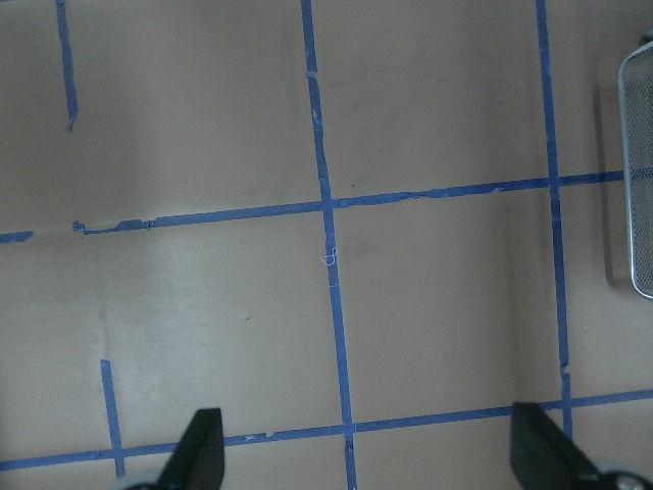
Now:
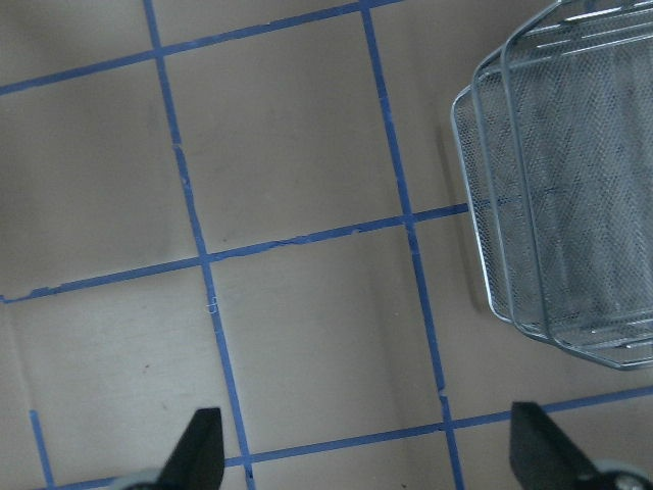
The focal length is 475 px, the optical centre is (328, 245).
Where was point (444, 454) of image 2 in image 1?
hidden
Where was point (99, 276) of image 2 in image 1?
[203, 212]
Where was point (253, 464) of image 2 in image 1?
[355, 434]
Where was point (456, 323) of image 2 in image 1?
[589, 297]
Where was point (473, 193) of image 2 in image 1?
[631, 160]
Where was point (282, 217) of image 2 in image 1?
[419, 167]
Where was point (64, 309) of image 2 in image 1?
[157, 246]
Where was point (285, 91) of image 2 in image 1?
[439, 26]
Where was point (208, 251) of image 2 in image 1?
[333, 196]
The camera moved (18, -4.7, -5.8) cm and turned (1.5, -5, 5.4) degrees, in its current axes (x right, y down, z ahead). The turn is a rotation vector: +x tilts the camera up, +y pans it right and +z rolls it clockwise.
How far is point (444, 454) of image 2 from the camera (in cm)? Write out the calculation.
Match in image 1: hidden, so can't triangulate
Depth ≈ 54.0 cm
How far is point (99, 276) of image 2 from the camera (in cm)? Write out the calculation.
Match in image 1: (203, 212)
Lens distortion: small
Without the rotation = (203, 212) rotated by (-1.5, 5, -5.4) degrees = (245, 235)
Shift in x = 245 − 99 = 146 px
Pixels from centre = 245 − 328 = -83 px
Depth = (focal length × move right − pixels from centre × move ahead) ÷ shift = (475 × 18 − (-83) × (-5.8)) ÷ 146 = (8550 − 481.4) ÷ 146 = 8068.6 ÷ 146 = 55.3 cm
